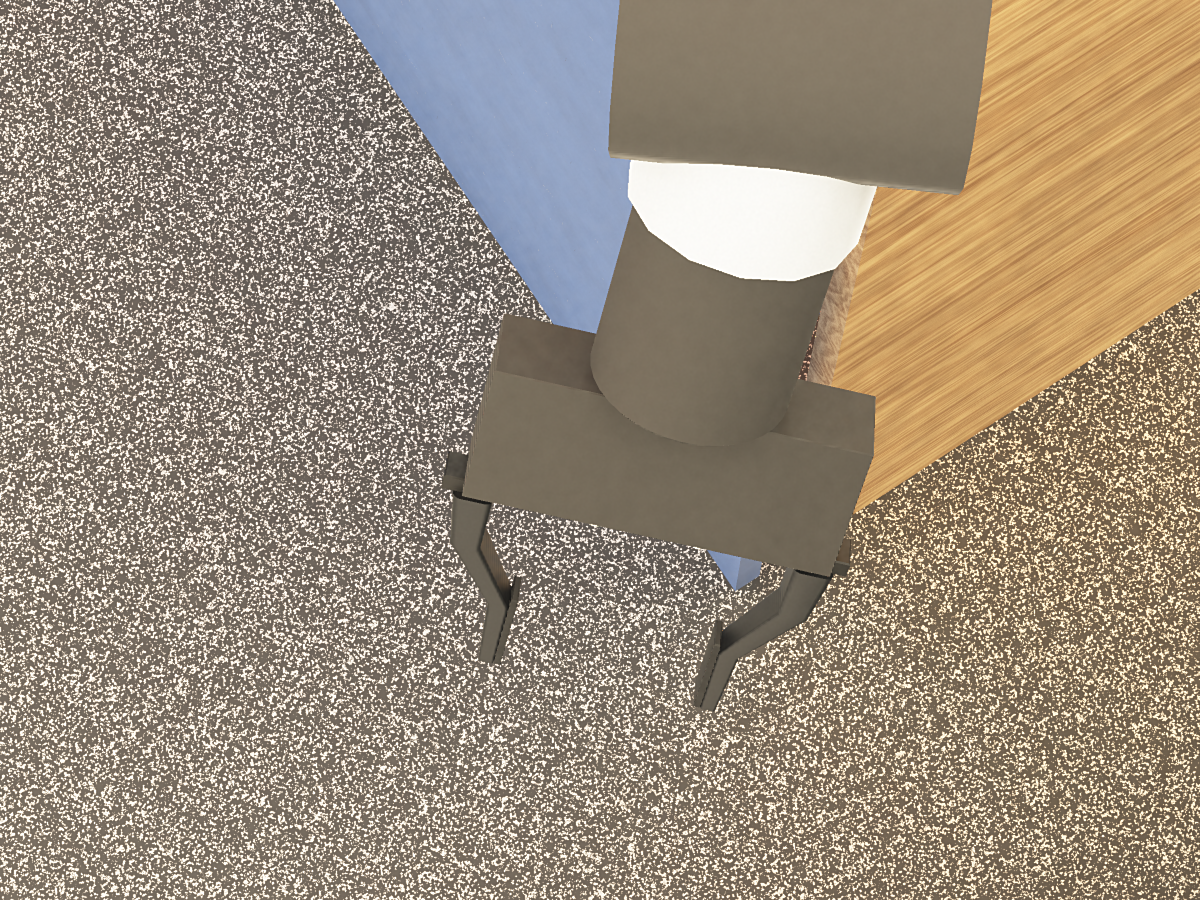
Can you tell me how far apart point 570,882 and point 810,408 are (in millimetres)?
1301

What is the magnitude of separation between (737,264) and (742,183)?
0.028 metres

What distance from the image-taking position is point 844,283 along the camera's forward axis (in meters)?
1.777

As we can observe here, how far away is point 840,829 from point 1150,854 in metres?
0.210

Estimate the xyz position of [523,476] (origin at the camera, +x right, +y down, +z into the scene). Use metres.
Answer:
(-0.024, 0.008, 1.108)

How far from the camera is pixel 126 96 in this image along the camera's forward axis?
249.4 cm

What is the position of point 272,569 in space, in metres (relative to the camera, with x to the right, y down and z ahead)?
(-0.226, 0.082, 2.414)

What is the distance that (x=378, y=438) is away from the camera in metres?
2.435

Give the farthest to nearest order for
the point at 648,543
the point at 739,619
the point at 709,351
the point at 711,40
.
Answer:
1. the point at 648,543
2. the point at 739,619
3. the point at 709,351
4. the point at 711,40

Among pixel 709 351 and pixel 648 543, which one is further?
pixel 648 543

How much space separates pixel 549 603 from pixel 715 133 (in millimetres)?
1441

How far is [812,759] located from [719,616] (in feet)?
0.384

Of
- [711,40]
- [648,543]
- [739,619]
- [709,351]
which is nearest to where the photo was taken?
[711,40]

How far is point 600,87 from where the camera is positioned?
1.794 meters

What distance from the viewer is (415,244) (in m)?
2.467

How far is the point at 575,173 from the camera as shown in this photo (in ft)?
6.600

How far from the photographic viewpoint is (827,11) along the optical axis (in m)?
0.959

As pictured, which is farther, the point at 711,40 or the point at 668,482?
the point at 668,482

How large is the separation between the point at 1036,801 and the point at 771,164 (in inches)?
56.67

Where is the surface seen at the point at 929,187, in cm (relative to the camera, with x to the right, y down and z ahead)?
(9.4, -7.5, 100.0)

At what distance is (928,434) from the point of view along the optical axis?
7.578 feet

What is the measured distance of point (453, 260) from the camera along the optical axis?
8.085 feet

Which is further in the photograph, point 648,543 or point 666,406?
point 648,543
